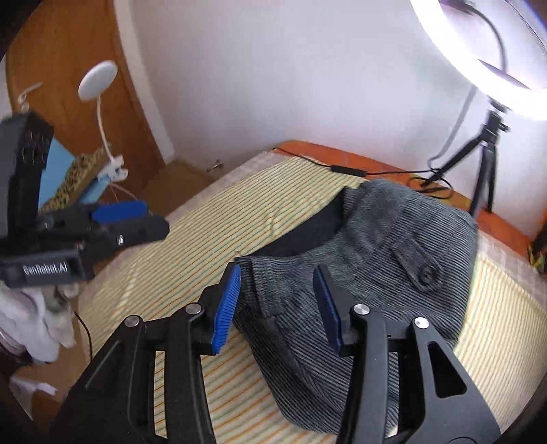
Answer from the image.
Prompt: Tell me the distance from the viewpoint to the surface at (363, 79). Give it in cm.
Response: 30.2 cm.

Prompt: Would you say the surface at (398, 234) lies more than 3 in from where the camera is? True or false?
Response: True.

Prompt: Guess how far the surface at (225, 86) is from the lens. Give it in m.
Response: 0.587 m.

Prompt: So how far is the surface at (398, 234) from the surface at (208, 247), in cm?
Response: 24.8 cm.

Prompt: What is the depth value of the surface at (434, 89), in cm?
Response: 21.7 cm.

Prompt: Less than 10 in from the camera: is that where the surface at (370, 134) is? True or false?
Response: False.

